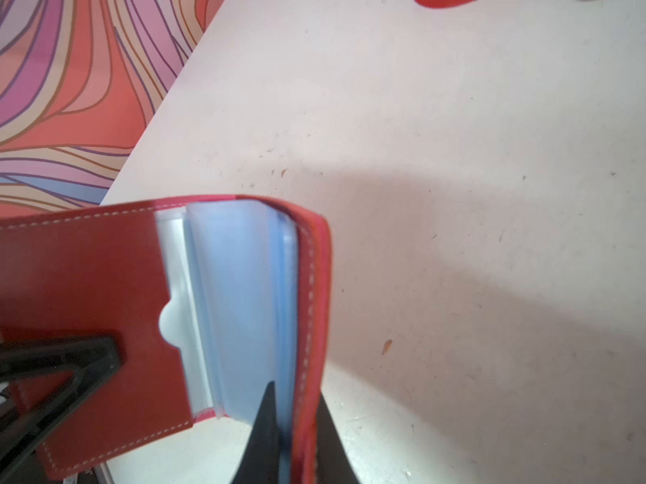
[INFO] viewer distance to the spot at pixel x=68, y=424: 99 mm.
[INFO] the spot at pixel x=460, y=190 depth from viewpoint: 190 mm.
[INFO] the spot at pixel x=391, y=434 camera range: 158 mm.
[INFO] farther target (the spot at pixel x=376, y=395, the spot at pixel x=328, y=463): The spot at pixel x=376, y=395.
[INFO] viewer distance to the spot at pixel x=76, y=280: 92 mm.
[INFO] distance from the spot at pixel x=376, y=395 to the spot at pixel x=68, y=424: 152 mm.
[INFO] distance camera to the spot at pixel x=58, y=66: 329 mm.
